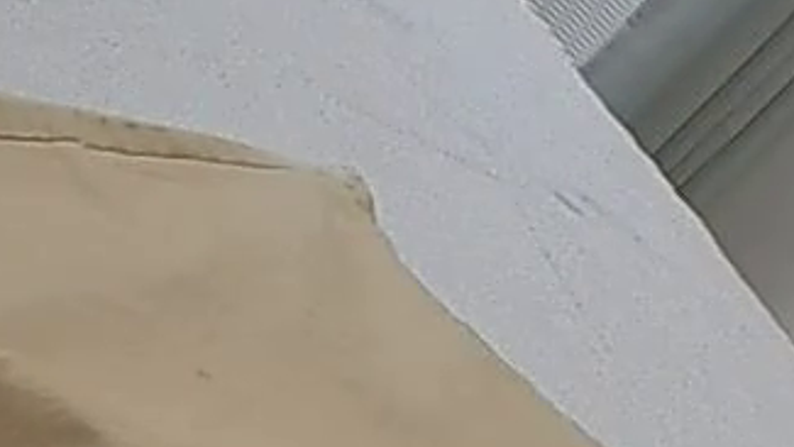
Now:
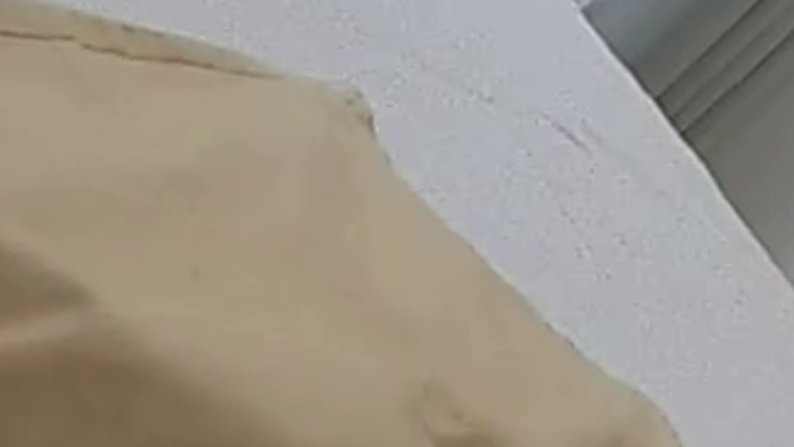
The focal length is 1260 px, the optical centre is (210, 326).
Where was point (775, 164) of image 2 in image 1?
[777, 217]
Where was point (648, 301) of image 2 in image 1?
[650, 369]
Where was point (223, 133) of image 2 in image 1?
[226, 225]
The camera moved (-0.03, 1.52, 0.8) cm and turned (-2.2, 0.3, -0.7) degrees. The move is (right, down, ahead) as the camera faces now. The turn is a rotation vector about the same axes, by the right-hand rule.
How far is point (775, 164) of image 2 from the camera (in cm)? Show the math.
Same point in image 1: (777, 217)
Lens distortion: too large to triangulate
Depth by eye ~ 201.0 cm
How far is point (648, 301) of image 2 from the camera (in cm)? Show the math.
Same point in image 1: (650, 369)
Lens distortion: too large to triangulate
Depth by eye ~ 72.3 cm
